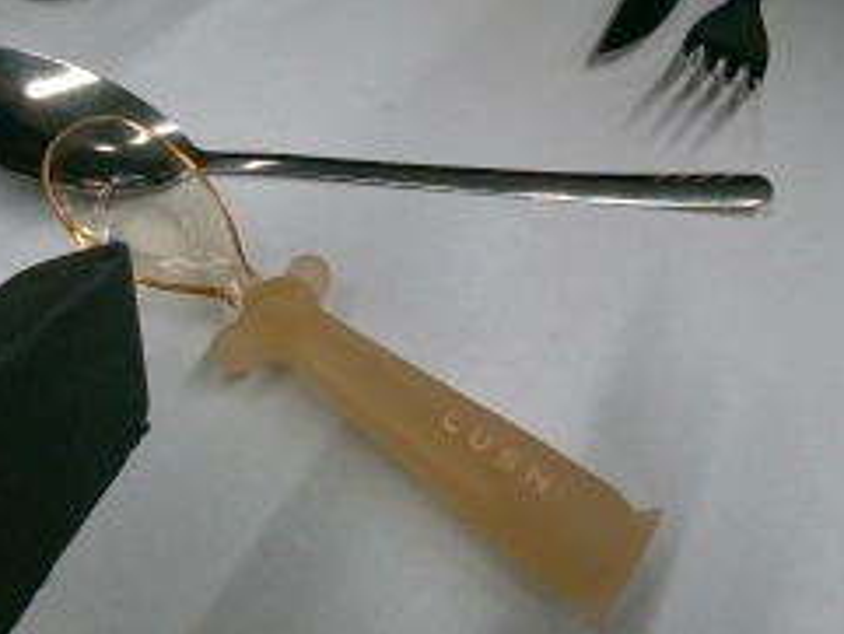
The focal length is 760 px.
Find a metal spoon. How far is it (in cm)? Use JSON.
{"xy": [8, 96], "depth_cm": 15.1}
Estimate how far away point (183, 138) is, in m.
0.172
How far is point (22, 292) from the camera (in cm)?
7.2
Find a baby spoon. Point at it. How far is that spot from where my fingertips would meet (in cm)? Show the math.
Where the fingertips would meet: at (509, 270), depth ≈ 11.4 cm
Baby spoon: at (551, 513), depth ≈ 11.5 cm
Ahead = object depth - fingertip depth = 11.5 - 11.4 = 0.1 cm
Right of the fingertips ≈ 0.6 cm
Down from the fingertips ≈ 3.7 cm
Total distance = √(ahead² + right² + down²) = √(0.1² + 0.6² + 3.7²) = 3.7 cm
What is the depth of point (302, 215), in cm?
16.6
